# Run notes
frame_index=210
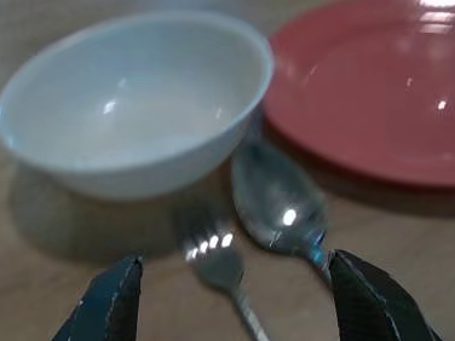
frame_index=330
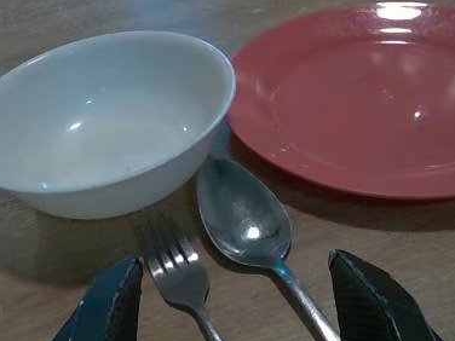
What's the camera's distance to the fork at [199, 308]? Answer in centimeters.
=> 21.3cm
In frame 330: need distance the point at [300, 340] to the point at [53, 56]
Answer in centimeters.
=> 22.8cm
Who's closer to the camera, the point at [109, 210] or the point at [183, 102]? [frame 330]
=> The point at [109, 210]
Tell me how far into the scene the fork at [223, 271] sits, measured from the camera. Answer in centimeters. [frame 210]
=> 22.5cm
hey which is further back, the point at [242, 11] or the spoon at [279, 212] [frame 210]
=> The point at [242, 11]
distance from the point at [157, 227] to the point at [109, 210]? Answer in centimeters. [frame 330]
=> 2.8cm
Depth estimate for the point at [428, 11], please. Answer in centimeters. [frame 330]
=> 36.7cm
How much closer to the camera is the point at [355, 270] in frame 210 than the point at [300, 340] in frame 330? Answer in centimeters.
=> 10.8cm
